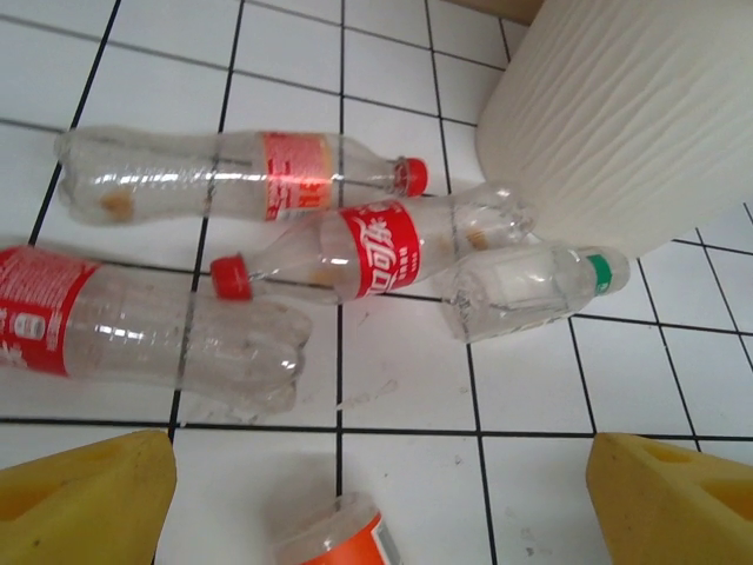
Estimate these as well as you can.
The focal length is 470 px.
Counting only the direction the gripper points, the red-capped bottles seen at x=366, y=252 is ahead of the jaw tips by 0.20 meters.
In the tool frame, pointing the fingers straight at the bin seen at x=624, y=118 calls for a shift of 0.16 meters right and 0.04 meters up.
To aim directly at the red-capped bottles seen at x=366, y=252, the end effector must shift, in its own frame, down.
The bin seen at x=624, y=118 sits 0.30 meters from the gripper's fingertips.
